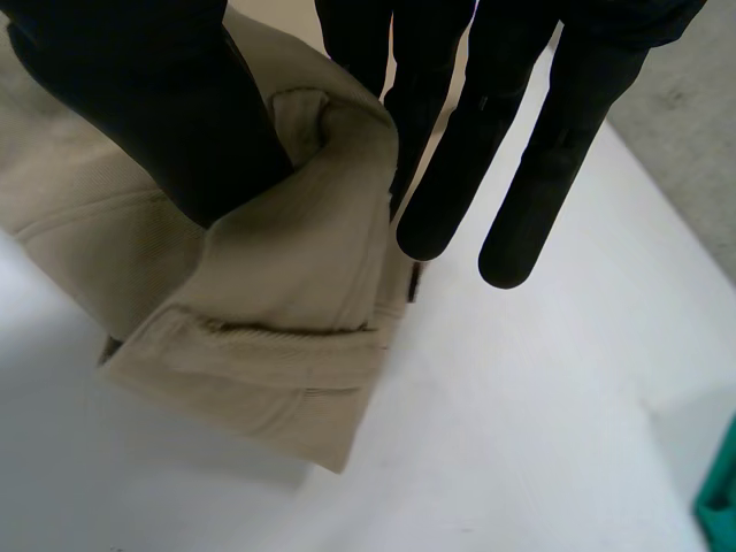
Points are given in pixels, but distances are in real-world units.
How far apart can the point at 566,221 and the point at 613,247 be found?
6.9cm

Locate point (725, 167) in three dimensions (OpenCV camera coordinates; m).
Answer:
(0.434, -0.126, 0.539)

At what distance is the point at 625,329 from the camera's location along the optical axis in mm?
414

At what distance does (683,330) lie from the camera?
463mm

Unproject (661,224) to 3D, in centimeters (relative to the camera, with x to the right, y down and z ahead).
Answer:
(35.2, -5.6, 53.0)

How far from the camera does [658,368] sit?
1.362 ft

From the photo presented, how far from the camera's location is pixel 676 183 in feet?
1.902

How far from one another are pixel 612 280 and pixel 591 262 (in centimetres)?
3.0

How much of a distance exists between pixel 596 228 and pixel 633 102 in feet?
0.804

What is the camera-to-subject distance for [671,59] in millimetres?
543

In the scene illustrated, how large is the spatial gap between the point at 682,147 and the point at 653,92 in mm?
78

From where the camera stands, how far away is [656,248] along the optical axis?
1.653ft

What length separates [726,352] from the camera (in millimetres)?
489

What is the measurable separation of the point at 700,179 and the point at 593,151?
157mm

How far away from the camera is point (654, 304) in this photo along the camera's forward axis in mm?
456

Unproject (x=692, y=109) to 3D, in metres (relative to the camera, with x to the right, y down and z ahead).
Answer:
(0.399, -0.197, 0.544)

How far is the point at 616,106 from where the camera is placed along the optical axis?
0.598 m
